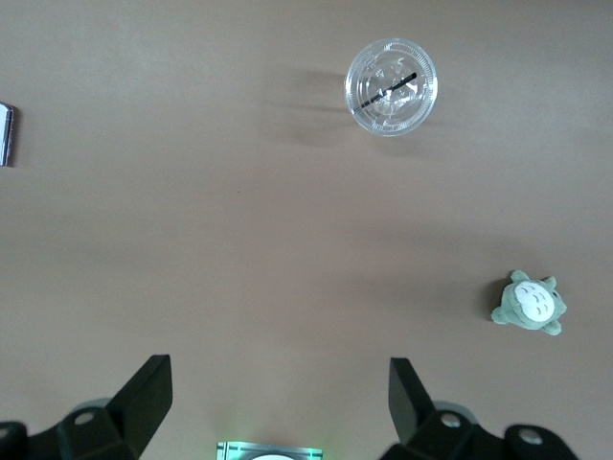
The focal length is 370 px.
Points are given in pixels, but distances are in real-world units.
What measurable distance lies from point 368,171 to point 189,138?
265 mm

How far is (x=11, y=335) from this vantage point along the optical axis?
1.972 feet

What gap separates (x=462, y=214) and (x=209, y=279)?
409mm

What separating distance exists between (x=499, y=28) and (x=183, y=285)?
0.596m

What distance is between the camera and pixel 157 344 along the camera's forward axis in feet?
2.012

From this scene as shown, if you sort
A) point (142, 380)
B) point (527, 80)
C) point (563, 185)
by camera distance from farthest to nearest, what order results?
point (563, 185)
point (527, 80)
point (142, 380)

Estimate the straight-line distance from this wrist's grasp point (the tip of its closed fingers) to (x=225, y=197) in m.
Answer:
0.422

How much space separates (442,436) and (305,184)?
1.558 ft

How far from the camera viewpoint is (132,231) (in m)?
0.564

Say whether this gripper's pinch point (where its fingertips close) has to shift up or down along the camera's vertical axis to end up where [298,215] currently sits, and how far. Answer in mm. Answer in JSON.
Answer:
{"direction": "up", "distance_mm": 85}

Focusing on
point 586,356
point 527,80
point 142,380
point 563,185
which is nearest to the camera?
point 142,380

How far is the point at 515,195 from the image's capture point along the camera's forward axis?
56.8 centimetres

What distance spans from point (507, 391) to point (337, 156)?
0.517 metres

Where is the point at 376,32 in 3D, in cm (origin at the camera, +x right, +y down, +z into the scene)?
(9.3, -27.3, 50.4)

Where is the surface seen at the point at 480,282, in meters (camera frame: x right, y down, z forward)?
(0.280, 0.083, 0.602)

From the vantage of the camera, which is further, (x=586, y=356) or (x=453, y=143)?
(x=586, y=356)

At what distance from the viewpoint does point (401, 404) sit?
0.129 meters

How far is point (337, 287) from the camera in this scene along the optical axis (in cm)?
59.7

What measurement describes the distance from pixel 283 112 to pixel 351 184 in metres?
0.145

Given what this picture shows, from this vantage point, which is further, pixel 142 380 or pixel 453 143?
pixel 453 143

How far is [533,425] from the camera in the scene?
675 mm

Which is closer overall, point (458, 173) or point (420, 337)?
point (458, 173)

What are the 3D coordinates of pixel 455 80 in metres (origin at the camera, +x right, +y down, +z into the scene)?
(0.208, -0.214, 0.523)

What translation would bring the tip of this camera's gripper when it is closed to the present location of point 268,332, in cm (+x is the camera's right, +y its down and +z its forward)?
(-5.6, 10.7, 44.9)

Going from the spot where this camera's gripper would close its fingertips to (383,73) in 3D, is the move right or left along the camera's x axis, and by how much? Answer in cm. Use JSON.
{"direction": "right", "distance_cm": 9.2}

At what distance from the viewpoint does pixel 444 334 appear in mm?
625

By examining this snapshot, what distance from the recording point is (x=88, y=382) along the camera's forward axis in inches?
24.71
